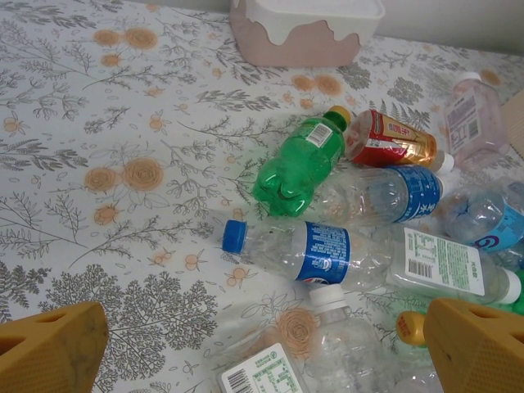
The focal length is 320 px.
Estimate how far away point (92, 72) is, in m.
0.375
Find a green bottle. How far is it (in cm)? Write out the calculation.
Position in the image: (288, 179)
Edge pixels: (284, 141), (325, 177)
Apparent size = √((325 - 284)² + (177 - 141)²) = 55 px
True size ≈ 5.8 cm
Depth = focal length × true size / apparent size = 320 × 5.8 / 55 = 33.7 cm
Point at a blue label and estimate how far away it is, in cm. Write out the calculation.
Position in the image: (326, 259)
Edge pixels: (320, 282), (330, 226)
Apparent size = √((330 - 320)² + (282 - 226)²) = 57 px
True size ≈ 5.3 cm
Depth = focal length × true size / apparent size = 320 × 5.3 / 57 = 29.8 cm
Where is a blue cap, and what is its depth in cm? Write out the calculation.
Position in the image: (235, 229)
Edge pixels: (230, 252), (237, 221)
Apparent size = √((237 - 230)² + (252 - 221)²) = 32 px
True size ≈ 2.9 cm
Depth = focal length × true size / apparent size = 320 × 2.9 / 32 = 29.0 cm
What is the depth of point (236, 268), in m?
0.318
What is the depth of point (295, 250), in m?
0.285
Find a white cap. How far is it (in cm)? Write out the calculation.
Position in the image: (328, 298)
Edge pixels: (312, 302), (344, 294)
Apparent size = √((344 - 312)² + (302 - 294)²) = 33 px
True size ≈ 2.9 cm
Depth = focal length × true size / apparent size = 320 × 2.9 / 33 = 28.1 cm
